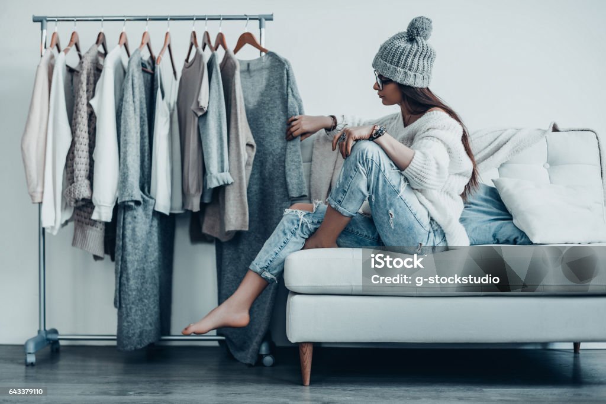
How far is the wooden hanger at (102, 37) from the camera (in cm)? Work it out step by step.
Opposite edges: (100, 19), (105, 56)
Actual span ≈ 15.0 cm
Apparent span = sqrt((105 - 100)^2 + (56 - 19)^2) = 37 px
Focal length ≈ 500 px
Depth = focal length * actual span / apparent span = 500 * 15.0 / 37 = 202.7 cm
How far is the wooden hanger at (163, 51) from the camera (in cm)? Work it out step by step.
Opposite edges: (168, 17), (176, 80)
Actual span ≈ 25.5 cm
Apparent span = sqrt((176 - 168)^2 + (80 - 17)^2) = 64 px
Depth = focal length * actual span / apparent span = 500 * 25.5 / 64 = 199.2 cm
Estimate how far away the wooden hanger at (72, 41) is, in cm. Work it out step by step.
Opposite edges: (74, 19), (80, 59)
Actual span ≈ 16.2 cm
Apparent span = sqrt((80 - 74)^2 + (59 - 19)^2) = 40 px
Depth = focal length * actual span / apparent span = 500 * 16.2 / 40 = 202.5 cm
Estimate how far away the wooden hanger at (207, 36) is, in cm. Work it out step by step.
Opposite edges: (205, 17), (212, 52)
Actual span ≈ 14.4 cm
Apparent span = sqrt((212 - 205)^2 + (52 - 17)^2) = 36 px
Depth = focal length * actual span / apparent span = 500 * 14.4 / 36 = 200.0 cm
